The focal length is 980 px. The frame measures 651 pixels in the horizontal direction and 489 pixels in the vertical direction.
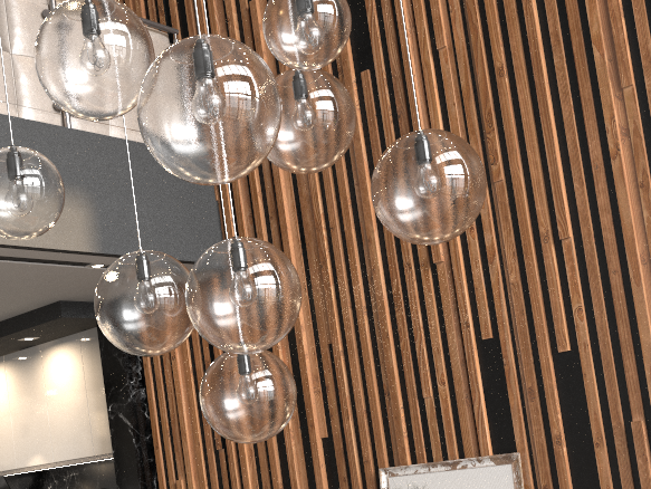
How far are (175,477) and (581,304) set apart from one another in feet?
8.46

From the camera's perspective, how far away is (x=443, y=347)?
447 cm

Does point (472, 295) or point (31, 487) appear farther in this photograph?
point (31, 487)

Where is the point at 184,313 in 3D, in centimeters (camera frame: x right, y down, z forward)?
(-31, 15, 212)

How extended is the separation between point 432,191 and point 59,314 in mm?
4019

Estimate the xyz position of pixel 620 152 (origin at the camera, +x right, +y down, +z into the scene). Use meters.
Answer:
(1.15, -0.35, 4.05)

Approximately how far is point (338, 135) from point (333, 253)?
2651mm

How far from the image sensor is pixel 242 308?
6.19 feet

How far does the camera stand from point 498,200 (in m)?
4.36

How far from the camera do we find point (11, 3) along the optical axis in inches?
185

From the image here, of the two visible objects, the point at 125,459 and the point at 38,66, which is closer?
the point at 38,66

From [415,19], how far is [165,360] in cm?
229

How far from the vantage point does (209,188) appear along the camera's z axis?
537 centimetres

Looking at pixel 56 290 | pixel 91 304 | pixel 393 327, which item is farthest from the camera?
pixel 91 304

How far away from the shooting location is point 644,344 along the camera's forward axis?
12.8 feet

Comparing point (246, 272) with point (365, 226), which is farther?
point (365, 226)

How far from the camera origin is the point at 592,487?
399 centimetres

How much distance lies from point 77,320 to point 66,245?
1391 millimetres

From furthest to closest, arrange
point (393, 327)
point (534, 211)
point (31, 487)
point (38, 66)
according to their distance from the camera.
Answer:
point (31, 487), point (393, 327), point (534, 211), point (38, 66)

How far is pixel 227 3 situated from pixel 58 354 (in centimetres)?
248

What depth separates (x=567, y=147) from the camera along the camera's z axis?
13.8 ft

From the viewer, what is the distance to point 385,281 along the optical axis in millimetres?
4699

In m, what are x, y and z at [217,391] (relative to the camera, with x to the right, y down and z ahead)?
(-0.25, 0.34, 2.27)
